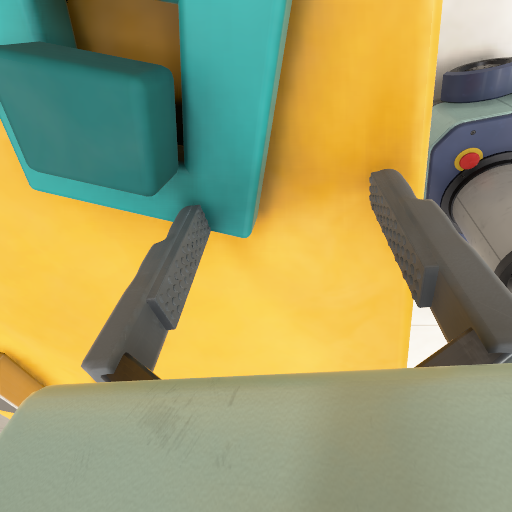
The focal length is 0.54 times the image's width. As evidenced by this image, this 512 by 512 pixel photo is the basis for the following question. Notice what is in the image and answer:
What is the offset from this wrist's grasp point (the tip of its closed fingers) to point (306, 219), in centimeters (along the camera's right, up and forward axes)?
(1.5, -0.5, 2.1)

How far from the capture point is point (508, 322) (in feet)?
0.181

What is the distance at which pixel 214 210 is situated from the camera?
0.441 feet

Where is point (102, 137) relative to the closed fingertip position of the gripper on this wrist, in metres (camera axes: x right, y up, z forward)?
(-0.062, 0.014, -0.039)

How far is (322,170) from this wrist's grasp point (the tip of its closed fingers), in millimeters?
24

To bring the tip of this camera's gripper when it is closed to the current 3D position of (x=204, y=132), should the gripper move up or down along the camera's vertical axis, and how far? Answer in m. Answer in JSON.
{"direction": "up", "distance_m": 0.023}

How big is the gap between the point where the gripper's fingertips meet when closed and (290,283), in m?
0.070

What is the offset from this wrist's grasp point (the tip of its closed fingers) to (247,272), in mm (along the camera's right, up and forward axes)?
(-18, -36, 56)

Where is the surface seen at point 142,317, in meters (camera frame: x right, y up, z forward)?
(-0.034, -0.019, 0.086)

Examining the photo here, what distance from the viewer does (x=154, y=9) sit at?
108 millimetres

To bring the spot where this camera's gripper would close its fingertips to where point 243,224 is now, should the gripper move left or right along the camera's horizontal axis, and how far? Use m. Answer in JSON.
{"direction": "left", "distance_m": 0.018}

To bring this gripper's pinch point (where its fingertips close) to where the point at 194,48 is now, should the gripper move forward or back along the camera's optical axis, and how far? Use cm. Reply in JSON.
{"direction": "back", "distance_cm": 3.8}

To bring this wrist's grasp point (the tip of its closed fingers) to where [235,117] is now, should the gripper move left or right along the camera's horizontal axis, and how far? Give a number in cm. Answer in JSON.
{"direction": "left", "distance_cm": 2.0}

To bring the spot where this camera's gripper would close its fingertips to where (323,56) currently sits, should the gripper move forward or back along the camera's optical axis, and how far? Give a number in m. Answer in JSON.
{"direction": "back", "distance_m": 0.025}

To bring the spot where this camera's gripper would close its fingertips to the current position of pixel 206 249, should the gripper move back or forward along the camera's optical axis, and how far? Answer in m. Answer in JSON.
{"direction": "forward", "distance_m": 0.050}

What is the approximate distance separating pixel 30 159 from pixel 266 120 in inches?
3.45

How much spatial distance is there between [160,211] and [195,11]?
81 millimetres

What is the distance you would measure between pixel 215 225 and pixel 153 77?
2.63 inches

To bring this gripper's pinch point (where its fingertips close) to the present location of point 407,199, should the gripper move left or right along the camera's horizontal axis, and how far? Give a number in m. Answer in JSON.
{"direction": "right", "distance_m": 0.038}

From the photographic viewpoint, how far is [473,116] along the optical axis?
1.781 ft
